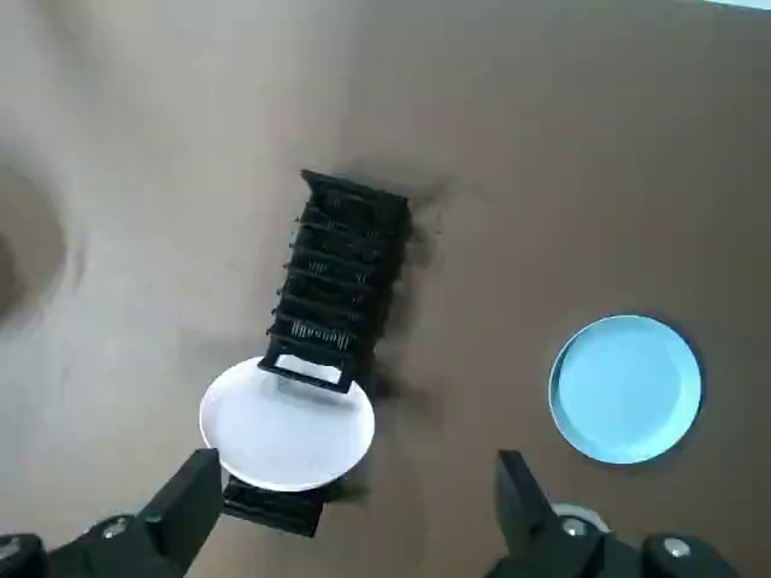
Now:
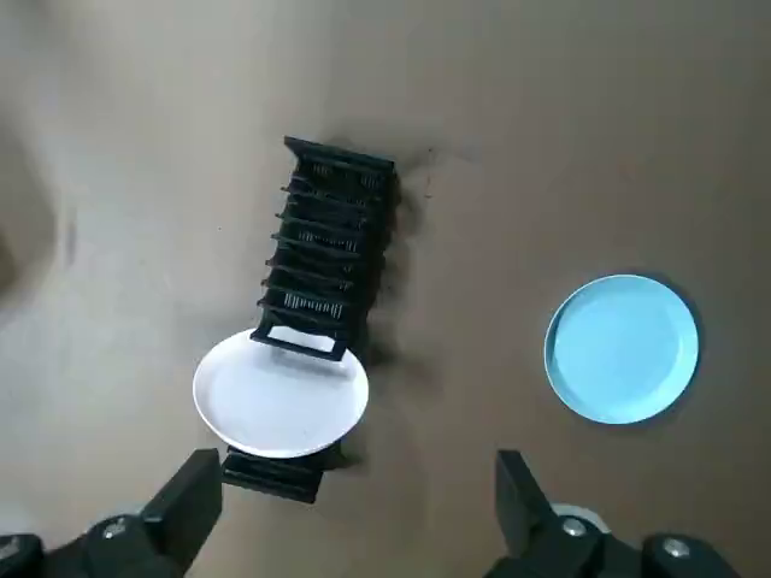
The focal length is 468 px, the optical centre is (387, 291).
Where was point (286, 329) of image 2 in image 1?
[293, 358]
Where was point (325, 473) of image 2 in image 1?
[326, 505]
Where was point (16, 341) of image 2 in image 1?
[18, 360]
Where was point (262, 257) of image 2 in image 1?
[272, 286]
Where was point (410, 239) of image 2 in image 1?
[419, 273]
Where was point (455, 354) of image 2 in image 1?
[460, 389]
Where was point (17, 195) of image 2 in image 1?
[31, 215]
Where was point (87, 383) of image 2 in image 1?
[87, 405]
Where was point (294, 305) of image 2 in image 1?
[301, 334]
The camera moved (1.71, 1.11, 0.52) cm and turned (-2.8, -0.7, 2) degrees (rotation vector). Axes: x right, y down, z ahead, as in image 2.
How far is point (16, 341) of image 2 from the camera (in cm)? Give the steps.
Same point in image 1: (18, 360)
Lens distortion: small
Without the rotation = (18, 360) rotated by (2.8, 0.7, -2) degrees = (32, 349)
Shift in x = 32 - 16 = 16 px
Pixels from centre = 32 - 387 = -355 px
Depth = (focal length * move right - pixels from centre * move ahead) / shift = (468 * 1.71 - (-355) * 0.52) / 16 = (800.28 - (-184.6)) / 16 = 984.88 / 16 = 61.6 cm
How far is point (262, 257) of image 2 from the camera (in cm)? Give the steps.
Same point in image 1: (272, 286)
Lens distortion: small
Without the rotation = (272, 286) rotated by (2.8, 0.7, -2) degrees = (277, 267)
Shift in x = 277 - 262 = 15 px
Pixels from centre = 277 - 387 = -110 px
Depth = (focal length * move right - pixels from centre * move ahead) / shift = (468 * 1.71 - (-110) * 0.52) / 15 = (800.28 - (-57.2)) / 15 = 857.48 / 15 = 57.2 cm
